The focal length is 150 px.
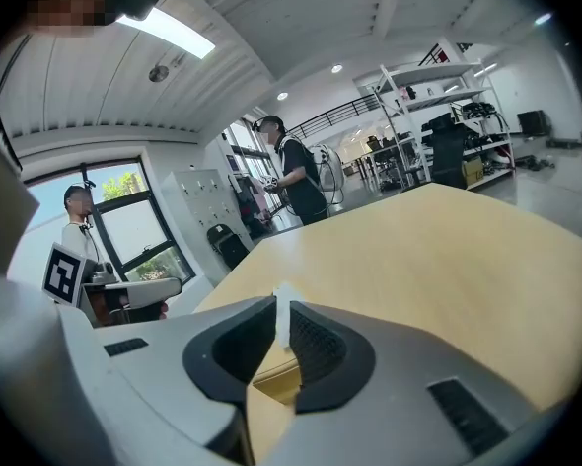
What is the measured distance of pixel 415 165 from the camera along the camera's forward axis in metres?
1.568

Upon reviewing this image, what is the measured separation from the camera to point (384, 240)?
1.254 feet

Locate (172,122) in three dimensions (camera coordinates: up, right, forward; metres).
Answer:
(1.767, -1.922, 1.664)

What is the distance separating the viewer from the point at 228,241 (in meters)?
1.927

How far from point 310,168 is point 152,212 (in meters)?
2.335

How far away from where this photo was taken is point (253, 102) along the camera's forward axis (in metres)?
1.909

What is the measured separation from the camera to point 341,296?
28.1 centimetres

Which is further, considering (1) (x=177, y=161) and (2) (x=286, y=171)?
(1) (x=177, y=161)

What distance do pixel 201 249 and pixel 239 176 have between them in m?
2.069

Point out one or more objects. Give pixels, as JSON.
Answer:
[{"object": "tissue", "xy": [281, 313]}, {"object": "box", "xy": [275, 379]}]

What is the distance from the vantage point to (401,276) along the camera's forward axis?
24.7cm

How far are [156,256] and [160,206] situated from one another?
74.0 cm

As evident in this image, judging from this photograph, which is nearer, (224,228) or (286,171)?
(286,171)

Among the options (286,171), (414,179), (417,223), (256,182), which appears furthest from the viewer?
(256,182)

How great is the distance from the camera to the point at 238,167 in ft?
11.470

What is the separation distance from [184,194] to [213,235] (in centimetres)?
64.8

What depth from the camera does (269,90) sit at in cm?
177.2

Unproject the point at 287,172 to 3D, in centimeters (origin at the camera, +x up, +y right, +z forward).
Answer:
(47.6, -2.6, 111.5)
